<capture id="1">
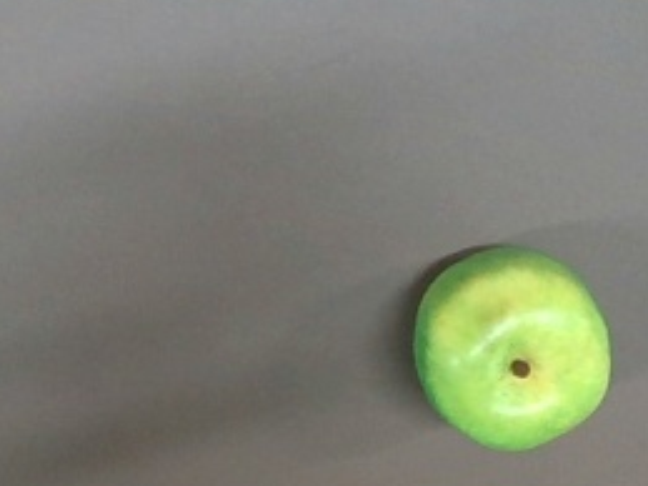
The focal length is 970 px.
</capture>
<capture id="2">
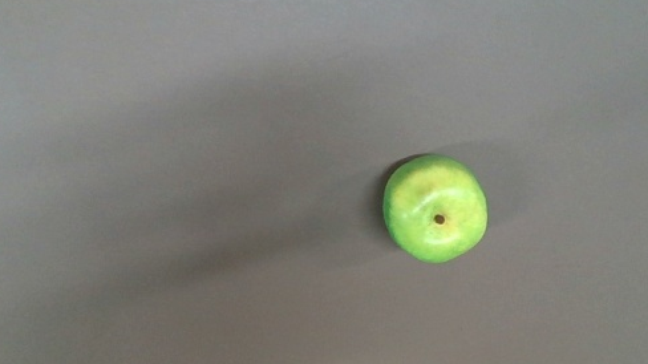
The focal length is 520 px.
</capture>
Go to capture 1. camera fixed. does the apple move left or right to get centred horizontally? Left.
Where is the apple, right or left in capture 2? Right.
